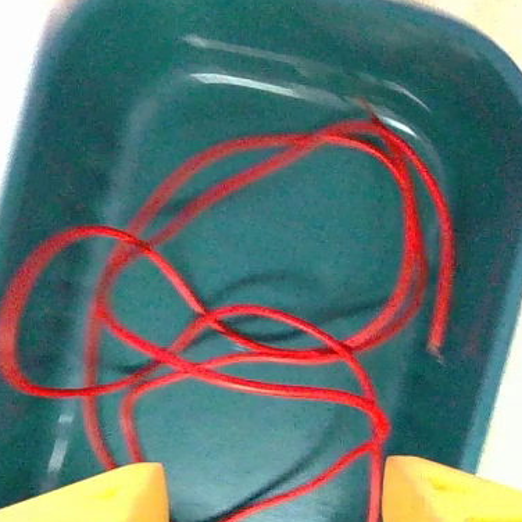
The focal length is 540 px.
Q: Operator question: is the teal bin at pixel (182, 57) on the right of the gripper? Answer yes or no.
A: No
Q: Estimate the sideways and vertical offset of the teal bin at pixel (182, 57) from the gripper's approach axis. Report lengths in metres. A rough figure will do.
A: 0.03 metres to the left, 0.06 metres up
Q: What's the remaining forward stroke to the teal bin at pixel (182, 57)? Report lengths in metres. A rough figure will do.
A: 0.16 metres
